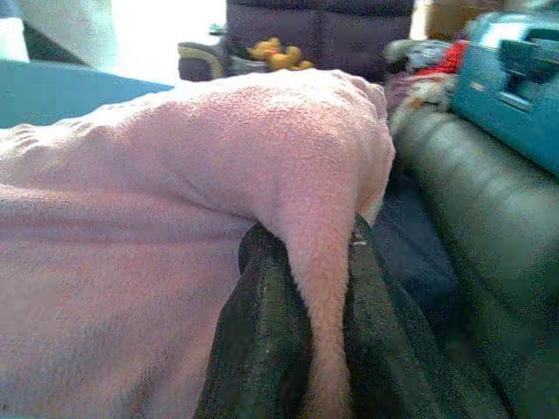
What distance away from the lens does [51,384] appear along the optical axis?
0.256 ft

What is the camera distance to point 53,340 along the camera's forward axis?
0.08m

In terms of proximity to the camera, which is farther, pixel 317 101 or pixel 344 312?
pixel 317 101

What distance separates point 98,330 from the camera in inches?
3.34

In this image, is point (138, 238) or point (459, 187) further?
point (459, 187)

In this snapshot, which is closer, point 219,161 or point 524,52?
point 219,161

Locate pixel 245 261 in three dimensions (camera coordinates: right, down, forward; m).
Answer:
(-0.007, 0.011, 0.072)

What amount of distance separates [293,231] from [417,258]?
716 millimetres

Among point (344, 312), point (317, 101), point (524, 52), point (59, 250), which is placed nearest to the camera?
point (344, 312)

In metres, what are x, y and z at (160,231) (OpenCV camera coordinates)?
(-0.035, 0.007, 0.104)

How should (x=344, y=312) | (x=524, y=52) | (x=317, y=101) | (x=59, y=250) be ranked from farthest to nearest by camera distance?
(x=524, y=52), (x=59, y=250), (x=317, y=101), (x=344, y=312)

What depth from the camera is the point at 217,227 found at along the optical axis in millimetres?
100

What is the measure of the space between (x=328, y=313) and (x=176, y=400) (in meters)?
0.04

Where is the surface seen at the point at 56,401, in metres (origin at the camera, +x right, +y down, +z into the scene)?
(-0.049, 0.042, 0.077)

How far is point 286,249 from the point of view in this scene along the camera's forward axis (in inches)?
2.61

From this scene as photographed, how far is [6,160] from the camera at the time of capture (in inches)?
5.20

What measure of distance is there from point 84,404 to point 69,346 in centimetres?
1.3

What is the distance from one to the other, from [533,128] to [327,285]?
71.0cm

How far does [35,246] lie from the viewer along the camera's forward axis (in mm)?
106

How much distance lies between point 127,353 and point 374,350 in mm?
59

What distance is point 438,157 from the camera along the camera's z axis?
81.4 centimetres

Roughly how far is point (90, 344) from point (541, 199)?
2.058ft

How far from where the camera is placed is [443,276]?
2.293 ft
